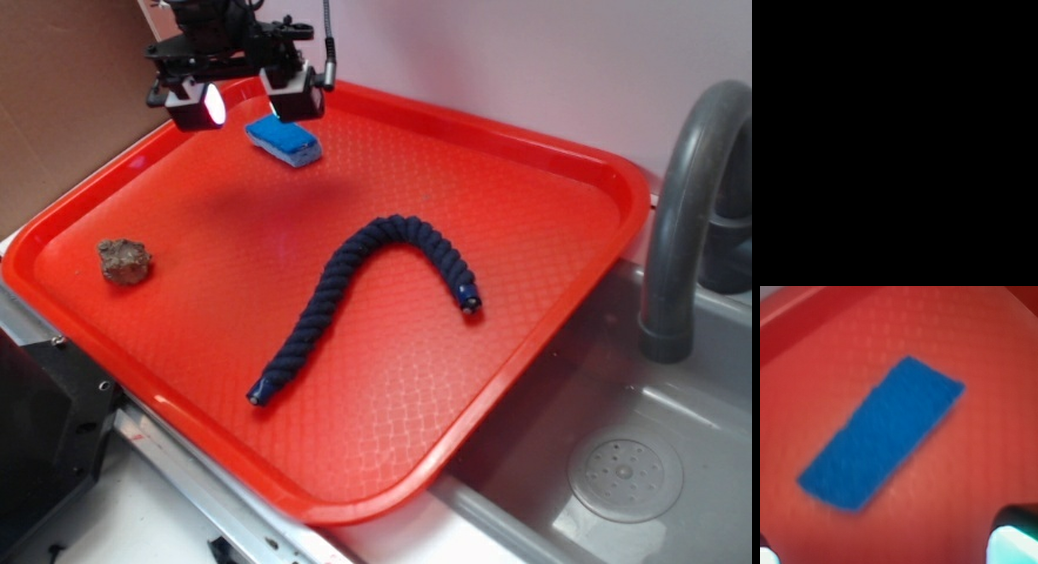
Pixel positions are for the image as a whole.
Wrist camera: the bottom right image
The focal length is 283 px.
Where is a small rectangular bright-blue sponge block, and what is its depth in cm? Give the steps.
Location: (881, 432)
Endpoints: (822, 501), (935, 371)
Apparent size = sqrt((935 - 822)^2 + (501 - 371)^2) = 172 px
Actual size: about 7.2 cm
Distance from the camera = focal length * actual size / apparent size = 283 * 7.2 / 172 = 11.8 cm
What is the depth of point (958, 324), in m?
0.143
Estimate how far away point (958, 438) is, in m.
0.130
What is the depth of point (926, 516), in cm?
12.1
